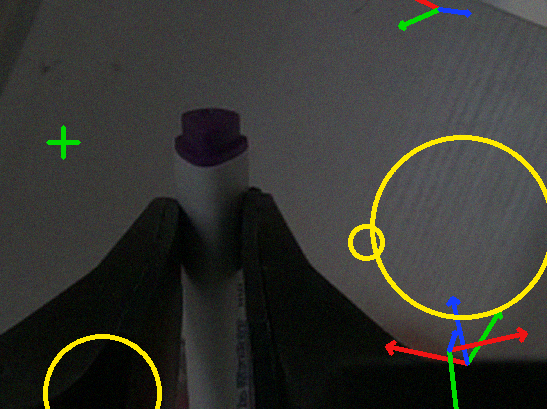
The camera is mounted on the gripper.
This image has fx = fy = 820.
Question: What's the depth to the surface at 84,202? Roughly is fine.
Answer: 407 mm.

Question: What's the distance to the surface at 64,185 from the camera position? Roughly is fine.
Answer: 413 mm.

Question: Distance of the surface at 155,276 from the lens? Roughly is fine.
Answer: 105 mm.

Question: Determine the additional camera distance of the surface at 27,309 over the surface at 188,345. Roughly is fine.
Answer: 264 mm.

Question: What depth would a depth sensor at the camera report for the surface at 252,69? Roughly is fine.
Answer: 371 mm.

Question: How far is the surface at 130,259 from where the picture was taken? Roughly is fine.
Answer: 111 mm.

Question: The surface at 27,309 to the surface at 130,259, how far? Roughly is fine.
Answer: 330 mm.

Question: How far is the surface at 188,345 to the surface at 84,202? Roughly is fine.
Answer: 265 mm.

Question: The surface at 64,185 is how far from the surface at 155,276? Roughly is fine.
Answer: 322 mm.

